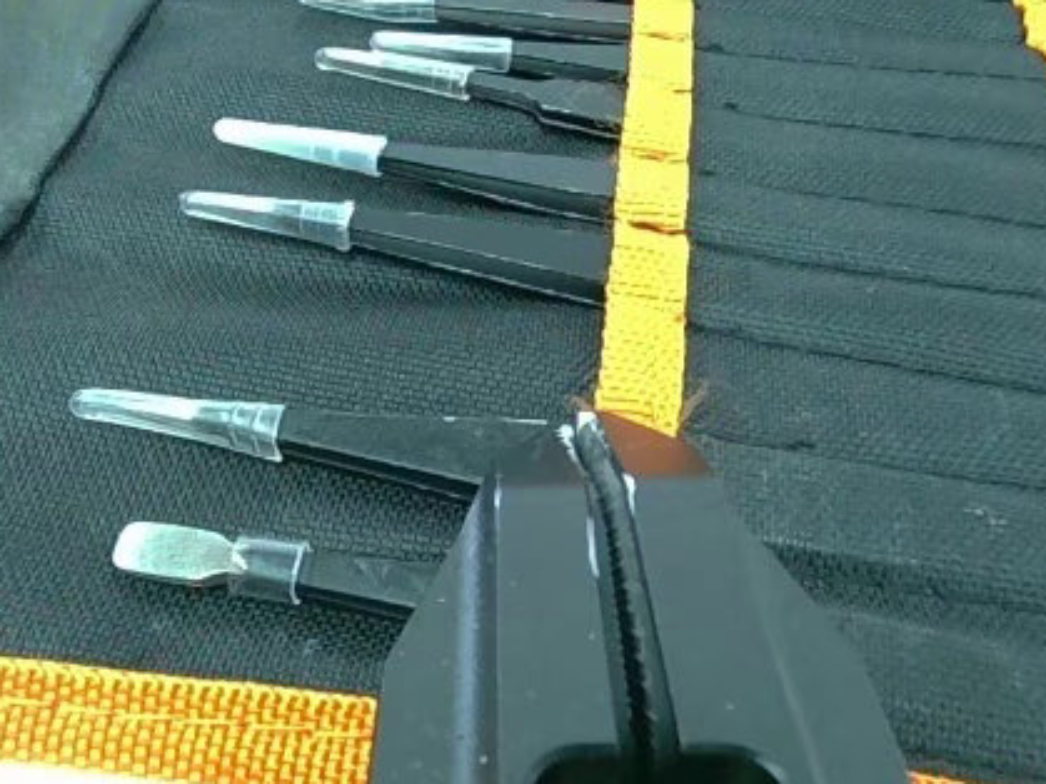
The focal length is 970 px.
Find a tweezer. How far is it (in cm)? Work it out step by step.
Pixel: (575, 188)
Opposite edges: (260, 151), (615, 191)
Size in the image = √((615 − 260)² + (191 − 151)²) = 357 px
Real size ≈ 5.9 cm
Depth = focal length × real size ÷ size in the image = 970 × 5.9 ÷ 357 = 16.0 cm
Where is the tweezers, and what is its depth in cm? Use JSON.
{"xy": [520, 16], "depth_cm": 17.7}
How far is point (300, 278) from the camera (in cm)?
14.3
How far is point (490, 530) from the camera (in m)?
0.073
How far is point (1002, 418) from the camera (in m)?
0.124
